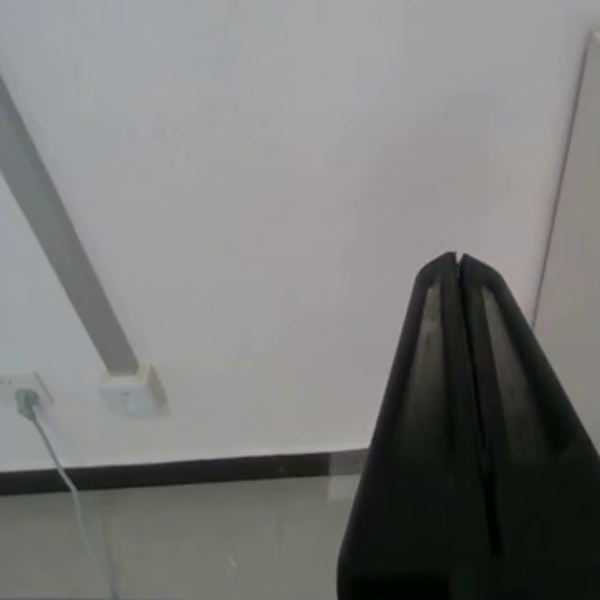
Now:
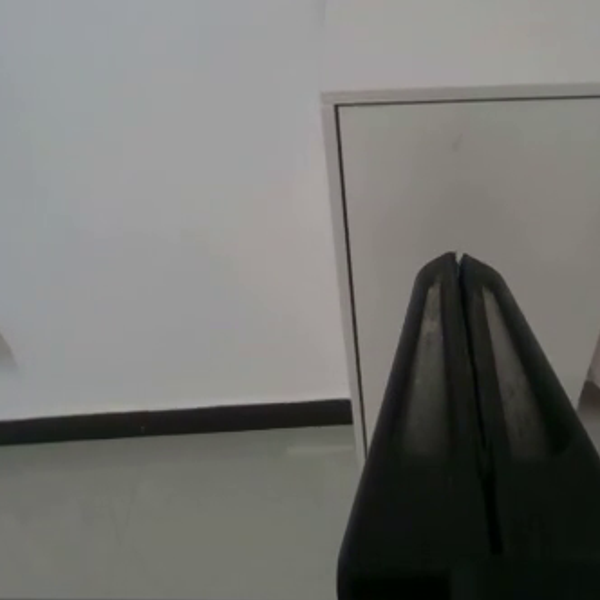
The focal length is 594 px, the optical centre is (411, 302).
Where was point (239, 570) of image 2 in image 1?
out of view
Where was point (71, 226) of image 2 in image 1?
[261, 278]
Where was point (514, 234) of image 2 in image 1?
out of view
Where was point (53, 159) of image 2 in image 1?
[259, 214]
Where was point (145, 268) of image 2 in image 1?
[327, 317]
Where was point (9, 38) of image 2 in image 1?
[244, 95]
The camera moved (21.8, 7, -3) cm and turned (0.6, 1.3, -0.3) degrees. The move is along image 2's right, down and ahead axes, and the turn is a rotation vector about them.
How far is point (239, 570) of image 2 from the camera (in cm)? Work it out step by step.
Match in image 1: out of view, so can't triangulate
Estimated depth ≈ 83.7 cm
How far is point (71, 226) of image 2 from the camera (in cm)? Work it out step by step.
Match in image 1: (261, 278)
Lens distortion: small
With the camera's turn undone = (261, 278) rotated by (-0.6, -1.3, 0.3) degrees = (247, 283)
Shift in x = 247 − 71 = 176 px
Pixels from centre = 247 − 411 = -164 px
Depth = (focal length × move right − pixels from centre × move ahead) ÷ shift = (594 × 21.8 − (-164) × (-3)) ÷ 176 = (12949.2 − 492) ÷ 176 = 12457.2 ÷ 176 = 70.8 cm
